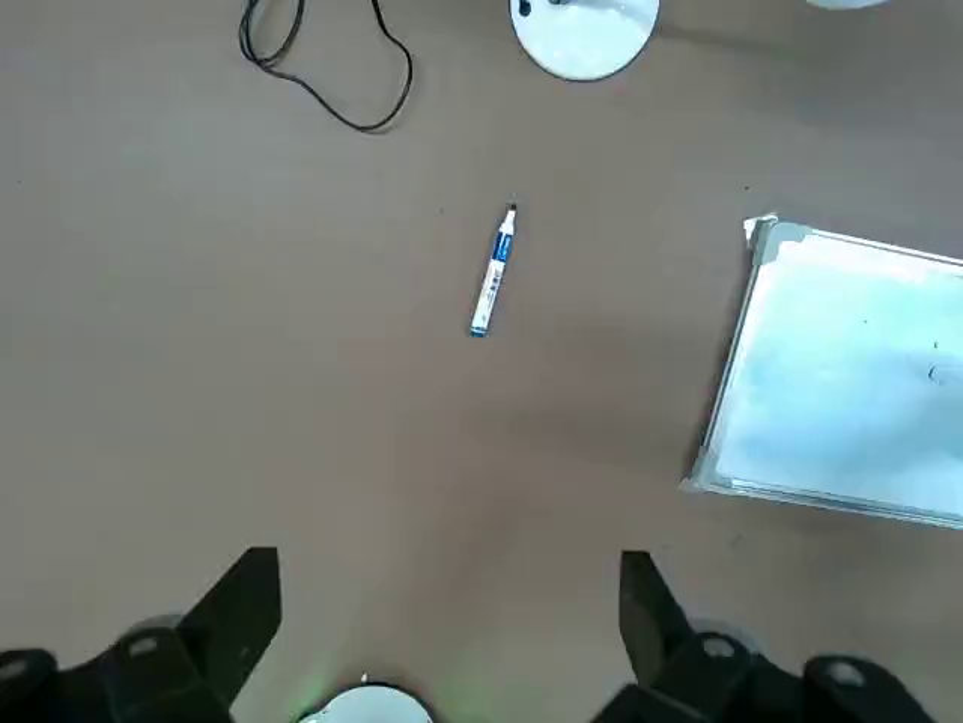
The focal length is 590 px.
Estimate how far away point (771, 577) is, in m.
0.688
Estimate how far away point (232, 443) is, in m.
0.626
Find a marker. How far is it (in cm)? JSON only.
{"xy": [503, 240], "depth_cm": 58.3}
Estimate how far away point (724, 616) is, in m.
0.696
